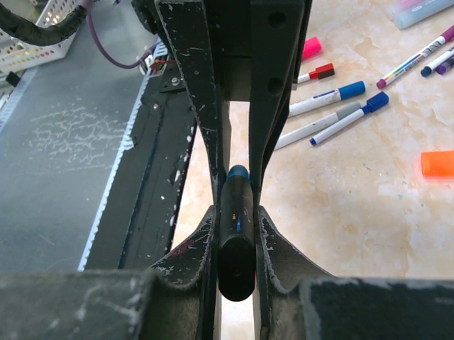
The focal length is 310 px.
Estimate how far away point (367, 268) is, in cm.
28.9
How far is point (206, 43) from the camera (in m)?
0.14
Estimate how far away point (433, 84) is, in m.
0.36
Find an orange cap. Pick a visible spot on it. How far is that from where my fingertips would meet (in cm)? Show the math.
Where the fingertips would meet: pixel (239, 214), depth ≈ 14.9 cm
Orange cap: pixel (440, 166), depth ≈ 29.9 cm
Forward = object depth - fingertip depth = 29.9 - 14.9 = 15.0 cm
Right of the fingertips ≈ 19.4 cm
Down from the fingertips ≈ -2.6 cm
Straight-line distance = √(forward² + right² + down²) = √(15.0² + 19.4² + (-2.6)²) = 24.7 cm
